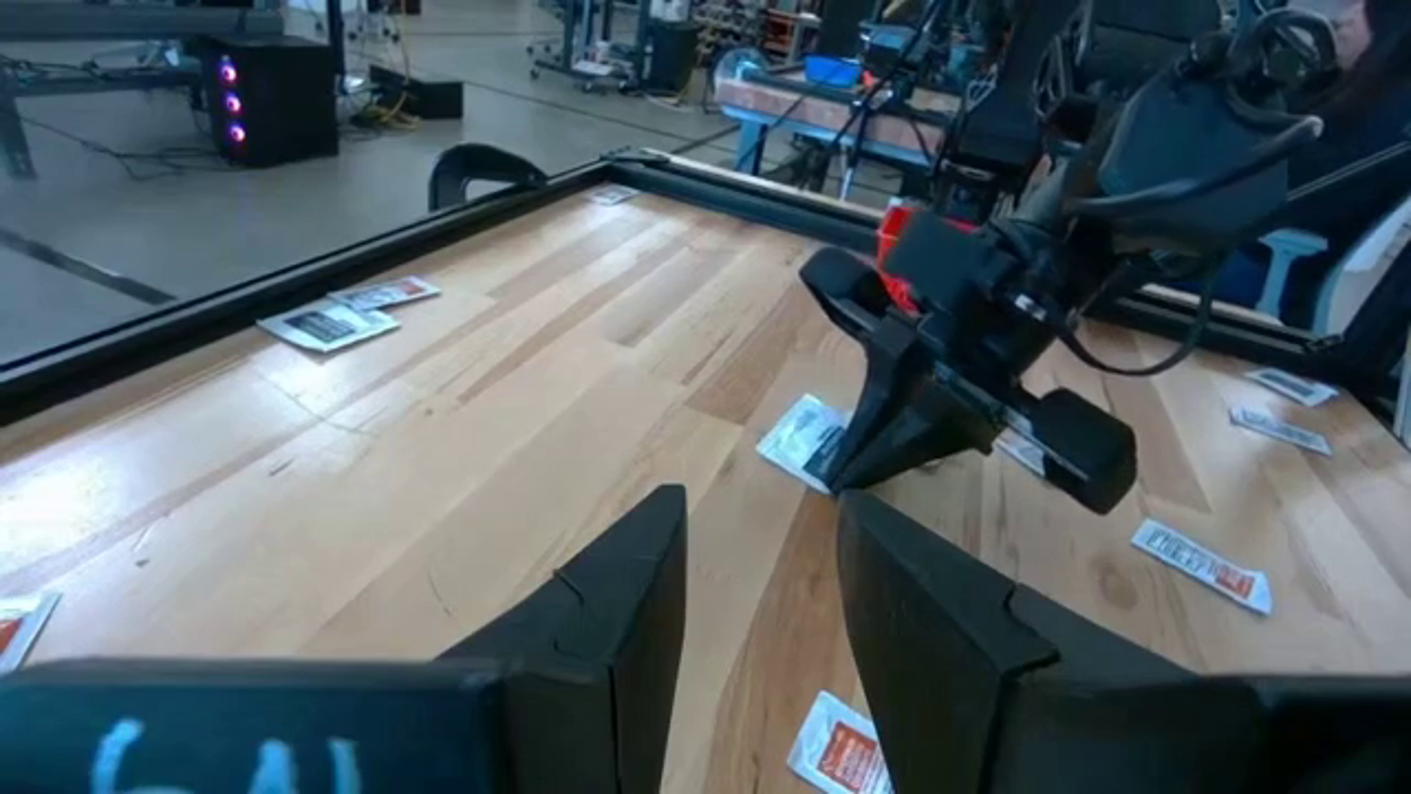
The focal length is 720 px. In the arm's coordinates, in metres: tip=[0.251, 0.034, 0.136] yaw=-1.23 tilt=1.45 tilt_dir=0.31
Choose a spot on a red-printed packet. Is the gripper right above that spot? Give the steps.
Red-printed packet: at (834, 757)
Where the gripper would land: below the image
Offset right in the image ≈ 0.059 m
Offset up in the image ≈ 0.069 m
Image right, in the arm's axes = (cos(yaw), sin(yaw)) = (cos(-1.23), sin(-1.23)) = (0.334, -0.942)
Image up, in the arm's axes = (-sin(yaw), cos(yaw)) = (0.942, 0.334)
Move = offset right × image right + offset up × image up = 0.059 × (0.334, -0.942) + 0.069 × (0.942, 0.334) = (0.085, -0.033) m
New position = tip + move = (0.251, 0.034) + (0.085, -0.033) = (0.336, 0.001) m
Length of the move = √(0.085² + (-0.033)²) = 0.091 m
Lined up (within 0.02 m)? 0.091 ≥ 0.02, so no
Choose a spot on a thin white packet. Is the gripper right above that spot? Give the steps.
Thin white packet: at (1237, 583)
Where the gripper would land: below the image
Offset right in the image ≈ 0.287 m
Offset up in the image ≈ 0.189 m
Image right, in the arm's axes = (cos(yaw), sin(yaw)) = (cos(-1.23), sin(-1.23)) = (0.334, -0.942)
Image up, in the arm's axes = (-sin(yaw), cos(yaw)) = (0.942, 0.334)
Move = offset right × image right + offset up × image up = 0.287 × (0.334, -0.942) + 0.189 × (0.942, 0.334) = (0.274, -0.207) m
New position = tip + move = (0.251, 0.034) + (0.274, -0.207) = (0.525, -0.173) m
Length of the move = √(0.274² + (-0.207)²) = 0.343 m
Lined up (within 0.02 m)? 0.343 ≥ 0.02, so no
